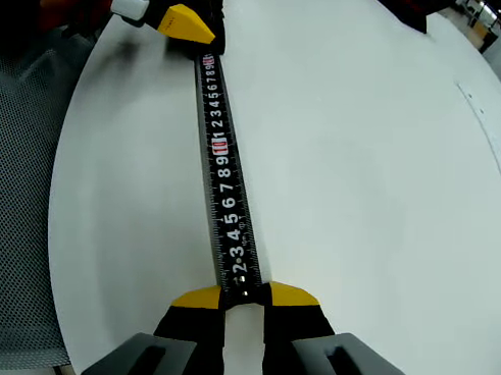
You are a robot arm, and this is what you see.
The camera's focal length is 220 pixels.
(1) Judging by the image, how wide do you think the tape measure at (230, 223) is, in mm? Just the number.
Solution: 24
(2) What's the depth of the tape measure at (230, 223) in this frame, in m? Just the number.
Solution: 0.119
